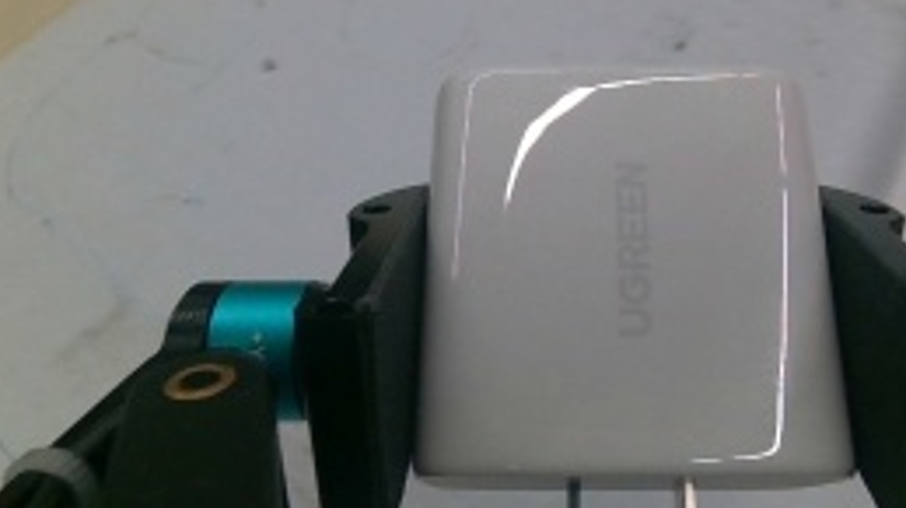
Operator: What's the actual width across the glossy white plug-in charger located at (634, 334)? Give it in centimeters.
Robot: 4.9 cm
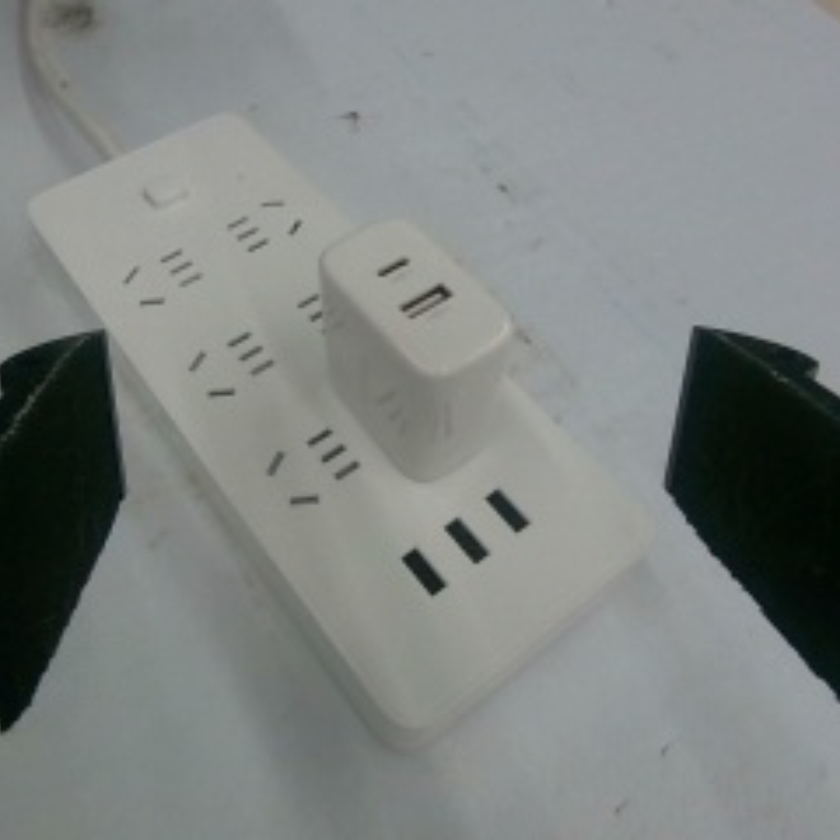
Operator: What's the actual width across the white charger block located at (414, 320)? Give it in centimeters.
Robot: 6.2 cm
